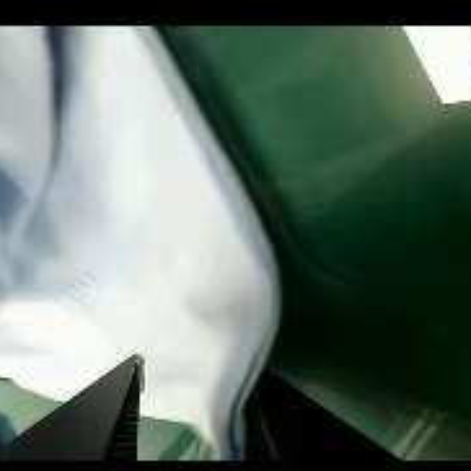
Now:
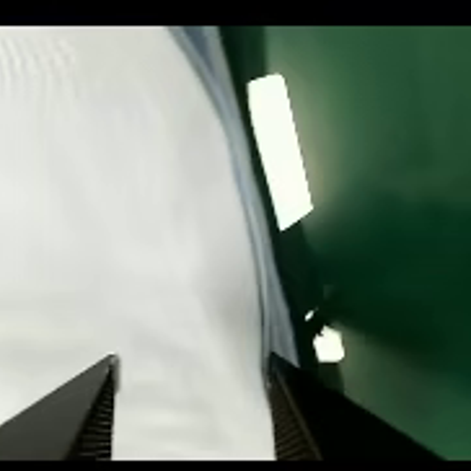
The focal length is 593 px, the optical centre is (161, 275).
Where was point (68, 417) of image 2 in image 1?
on the gripper
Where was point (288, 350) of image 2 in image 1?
moved
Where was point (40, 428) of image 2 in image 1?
on the gripper
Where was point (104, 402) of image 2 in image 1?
on the gripper
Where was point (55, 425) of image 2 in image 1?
on the gripper
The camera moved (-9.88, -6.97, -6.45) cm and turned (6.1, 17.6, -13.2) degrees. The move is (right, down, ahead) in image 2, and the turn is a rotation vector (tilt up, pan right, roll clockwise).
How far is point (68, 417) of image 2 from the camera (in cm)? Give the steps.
In image 1: it moves with the camera, so can't triangulate
Depth by eye ≈ 14.8 cm
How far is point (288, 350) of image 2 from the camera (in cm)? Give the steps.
In image 1: it moved, so can't triangulate
Depth by eye ≈ 19.4 cm
